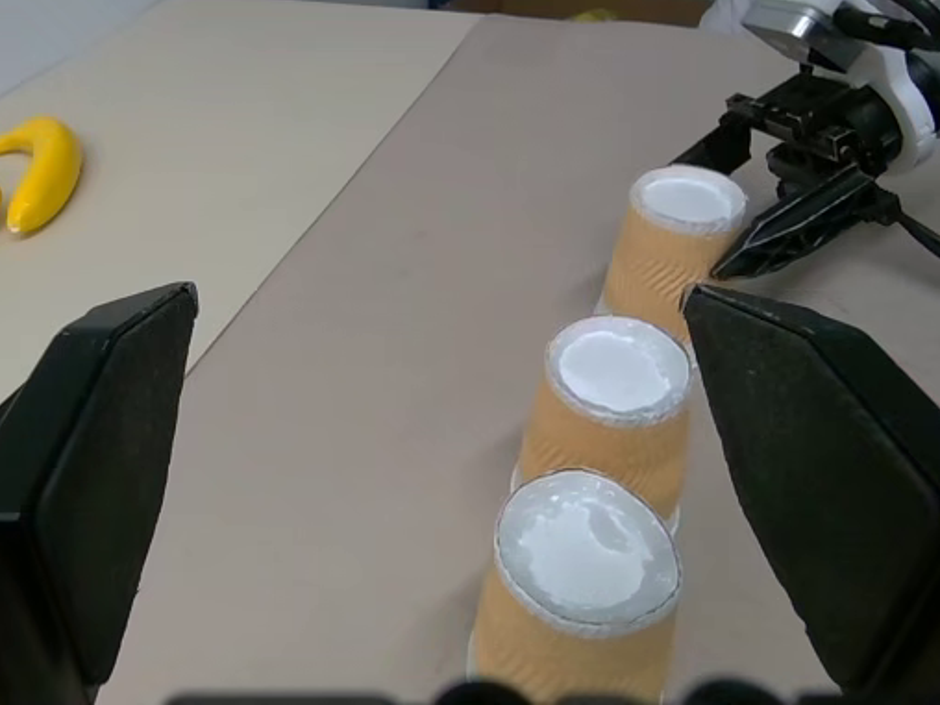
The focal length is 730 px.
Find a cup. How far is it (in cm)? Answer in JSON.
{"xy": [580, 602], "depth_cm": 19.4}
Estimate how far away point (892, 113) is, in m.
0.331
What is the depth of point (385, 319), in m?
0.410
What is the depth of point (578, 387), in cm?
25.5
